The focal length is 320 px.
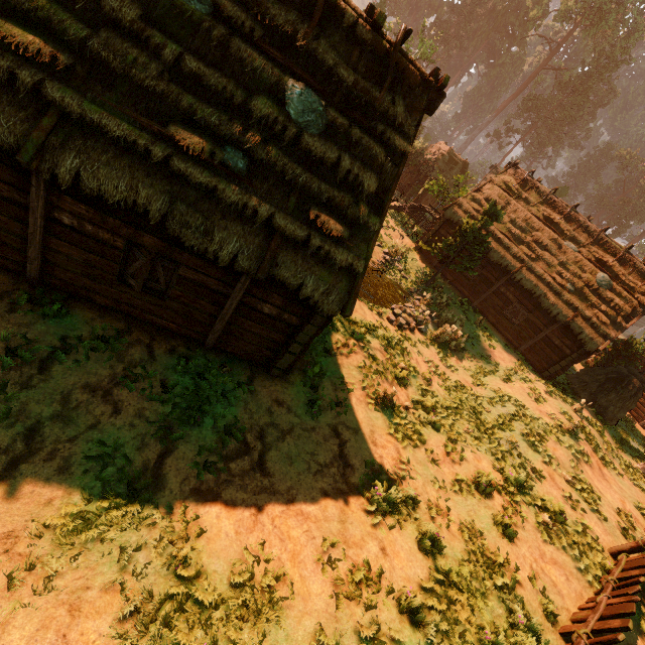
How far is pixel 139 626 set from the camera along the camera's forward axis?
167 inches

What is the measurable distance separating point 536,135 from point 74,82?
80.2m

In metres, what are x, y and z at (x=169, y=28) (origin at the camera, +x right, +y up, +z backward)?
(-2.77, 5.33, -5.86)

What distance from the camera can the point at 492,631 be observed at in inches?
228

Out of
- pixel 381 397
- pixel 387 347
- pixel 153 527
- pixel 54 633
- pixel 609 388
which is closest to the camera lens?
pixel 54 633

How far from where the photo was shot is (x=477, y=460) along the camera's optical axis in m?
10.4

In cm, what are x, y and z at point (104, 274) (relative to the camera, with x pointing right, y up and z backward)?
(-487, 107, -720)

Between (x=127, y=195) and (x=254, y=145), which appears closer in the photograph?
(x=127, y=195)

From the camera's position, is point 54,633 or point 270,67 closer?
point 54,633

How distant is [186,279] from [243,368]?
113 inches

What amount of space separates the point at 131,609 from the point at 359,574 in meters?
3.54

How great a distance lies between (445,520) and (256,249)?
770 cm

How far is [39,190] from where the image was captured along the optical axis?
589 cm

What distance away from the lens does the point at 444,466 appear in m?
9.62

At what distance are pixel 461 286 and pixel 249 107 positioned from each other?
1969cm

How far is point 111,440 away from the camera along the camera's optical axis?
19.6 feet

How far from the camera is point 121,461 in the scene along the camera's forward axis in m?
5.87

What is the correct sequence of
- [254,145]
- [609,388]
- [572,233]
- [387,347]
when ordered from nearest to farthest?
1. [254,145]
2. [387,347]
3. [609,388]
4. [572,233]

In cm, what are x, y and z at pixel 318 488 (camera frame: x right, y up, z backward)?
(-8, -371, -722)

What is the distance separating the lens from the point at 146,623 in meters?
4.28

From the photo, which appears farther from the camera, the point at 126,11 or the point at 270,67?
the point at 270,67

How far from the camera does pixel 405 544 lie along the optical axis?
6.69 meters

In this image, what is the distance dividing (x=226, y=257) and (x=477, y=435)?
10752mm
